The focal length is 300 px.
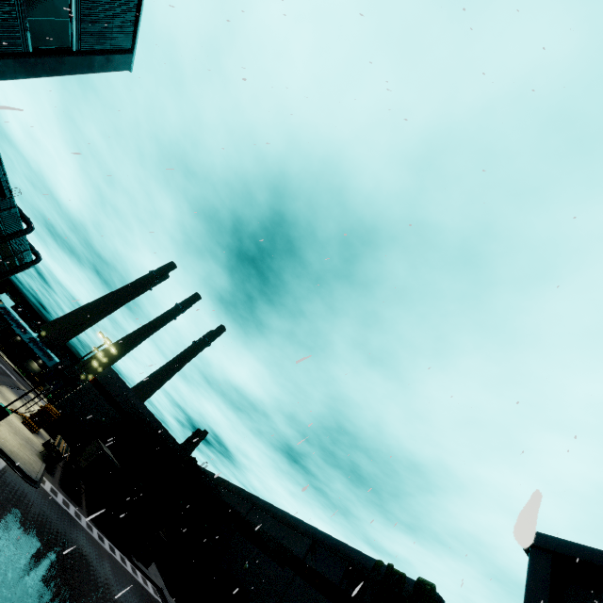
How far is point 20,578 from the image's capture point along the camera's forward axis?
1200cm

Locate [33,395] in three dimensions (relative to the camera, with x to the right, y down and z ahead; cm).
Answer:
(-5829, 2039, 6556)

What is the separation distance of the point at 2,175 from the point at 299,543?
50813 millimetres

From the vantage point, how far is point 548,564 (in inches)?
612

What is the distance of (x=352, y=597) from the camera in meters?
19.8

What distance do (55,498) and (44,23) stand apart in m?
30.1

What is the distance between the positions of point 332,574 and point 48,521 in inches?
763

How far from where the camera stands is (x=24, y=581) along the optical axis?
12070 millimetres

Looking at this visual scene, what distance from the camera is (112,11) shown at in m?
11.8

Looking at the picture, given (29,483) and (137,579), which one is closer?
(29,483)

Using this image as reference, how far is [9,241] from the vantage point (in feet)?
165

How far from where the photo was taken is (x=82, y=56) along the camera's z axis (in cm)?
1238

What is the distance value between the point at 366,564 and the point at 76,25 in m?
33.0

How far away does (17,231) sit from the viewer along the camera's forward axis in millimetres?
47094

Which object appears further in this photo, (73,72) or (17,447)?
(17,447)

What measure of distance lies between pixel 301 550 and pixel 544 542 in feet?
57.4

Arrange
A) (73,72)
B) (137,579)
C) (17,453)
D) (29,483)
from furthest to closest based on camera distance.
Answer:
1. (137,579)
2. (17,453)
3. (29,483)
4. (73,72)

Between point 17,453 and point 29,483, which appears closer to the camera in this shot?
point 29,483

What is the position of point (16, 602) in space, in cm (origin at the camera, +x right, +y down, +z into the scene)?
(-1013, 1070, 1072)

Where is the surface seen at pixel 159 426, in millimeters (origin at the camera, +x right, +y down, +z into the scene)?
(-23310, 20522, 49562)

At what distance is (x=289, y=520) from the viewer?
1124 inches

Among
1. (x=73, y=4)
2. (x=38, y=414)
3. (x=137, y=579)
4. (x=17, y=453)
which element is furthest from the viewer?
(x=38, y=414)

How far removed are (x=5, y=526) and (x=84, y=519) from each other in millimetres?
14919
